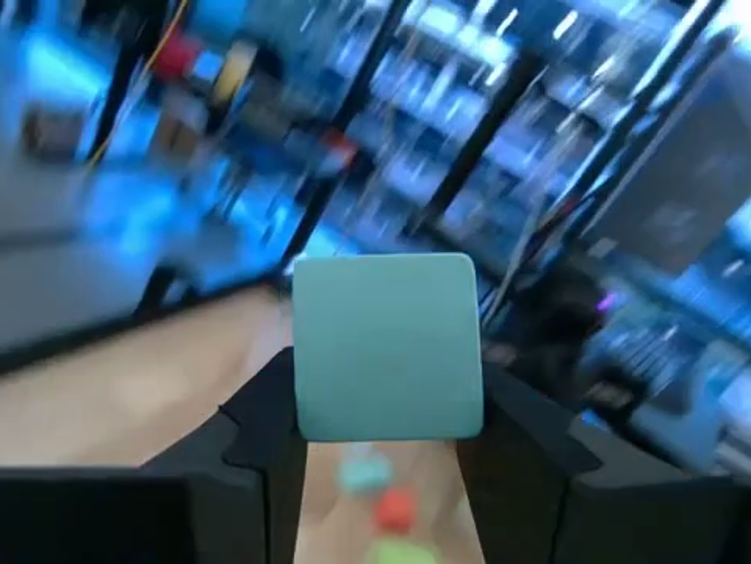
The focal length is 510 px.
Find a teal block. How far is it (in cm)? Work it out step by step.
Pixel: (385, 306)
Endpoints: (294, 350), (479, 345)
Apparent span = √((479 - 294)² + (350 - 345)²) = 185 px
Actual span ≈ 3.0 cm
Depth = focal length × actual span / apparent span = 510 × 3.0 / 185 = 8.3 cm
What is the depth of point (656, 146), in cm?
82.1
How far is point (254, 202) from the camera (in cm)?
362.6
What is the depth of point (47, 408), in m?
0.444
